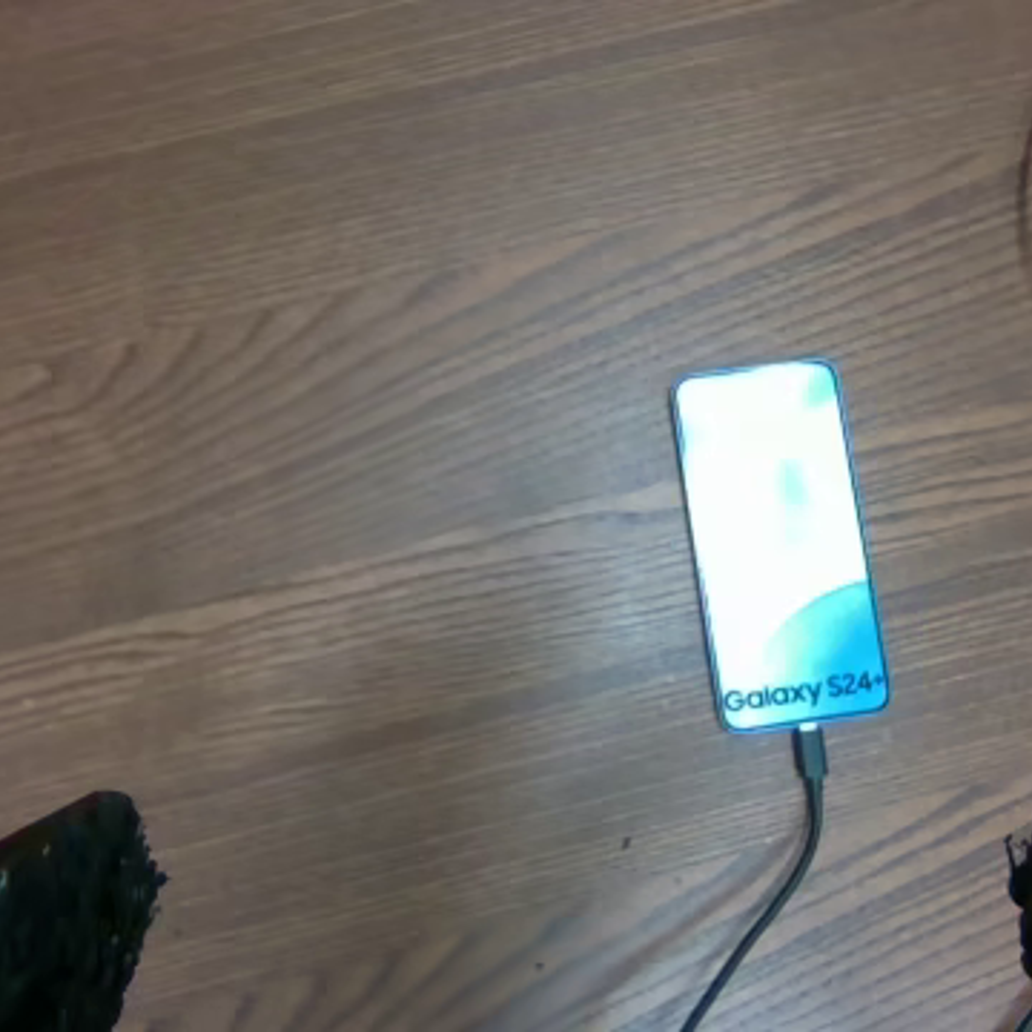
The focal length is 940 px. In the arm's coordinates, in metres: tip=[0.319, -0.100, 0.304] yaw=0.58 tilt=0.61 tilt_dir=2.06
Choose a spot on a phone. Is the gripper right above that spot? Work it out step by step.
Phone: pixel (763, 428)
Spot straight below the gripper: (555, 705)
Error right in the picture ≈ 0.090 m
Error up in the picture ≈ 0.121 m
Picture right, in the arm's axes = (cos(yaw), sin(yaw)) = (cos(0.58), sin(0.58)) = (0.836, 0.548)
Picture up, in the arm's axes = (-sin(yaw), cos(yaw)) = (-0.548, 0.836)
Move = error right × picture right + error up × picture up = 0.090 × (0.836, 0.548) + 0.121 × (-0.548, 0.836) = (0.009, 0.150) m
Goal = tip + move = (0.319, -0.100) + (0.009, 0.150) = (0.328, 0.050) m
Distance to move = √(0.009² + 0.150²) = 0.150 m
Lined up (within 0.02 m)? 0.150 ≥ 0.02, so no
